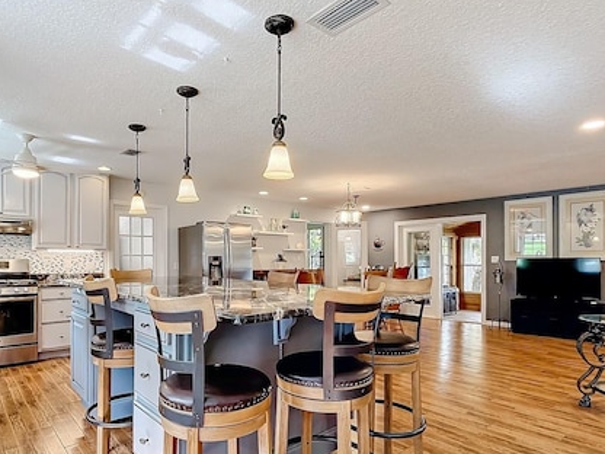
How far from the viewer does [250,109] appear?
3244 millimetres

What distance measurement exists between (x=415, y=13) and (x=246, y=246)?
5236 millimetres

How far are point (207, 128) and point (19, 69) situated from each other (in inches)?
59.9

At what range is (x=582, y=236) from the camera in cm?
706

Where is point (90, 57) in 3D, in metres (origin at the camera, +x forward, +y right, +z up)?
(2.36, -1.25, 0.98)

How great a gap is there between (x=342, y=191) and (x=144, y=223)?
330 centimetres

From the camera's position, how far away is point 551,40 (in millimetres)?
2352

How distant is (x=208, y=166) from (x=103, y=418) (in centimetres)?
356

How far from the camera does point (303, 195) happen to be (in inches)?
298

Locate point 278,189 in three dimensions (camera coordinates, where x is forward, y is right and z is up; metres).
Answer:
(6.95, -0.44, 0.60)

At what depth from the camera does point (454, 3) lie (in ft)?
6.58

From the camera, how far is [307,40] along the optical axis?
2263mm

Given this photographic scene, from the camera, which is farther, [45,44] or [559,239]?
[559,239]

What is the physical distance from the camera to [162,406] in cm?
142

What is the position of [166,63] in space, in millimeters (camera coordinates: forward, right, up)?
(2465, -830, 975)

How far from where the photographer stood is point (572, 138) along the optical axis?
4.21 metres

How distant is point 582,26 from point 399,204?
6.58 meters

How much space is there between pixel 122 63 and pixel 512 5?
2083mm

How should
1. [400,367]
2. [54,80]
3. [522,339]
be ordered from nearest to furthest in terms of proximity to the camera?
[400,367], [54,80], [522,339]

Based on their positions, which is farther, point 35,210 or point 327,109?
point 35,210

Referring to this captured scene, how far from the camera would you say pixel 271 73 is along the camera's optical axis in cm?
264

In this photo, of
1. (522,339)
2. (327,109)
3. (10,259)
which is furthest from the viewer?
(522,339)
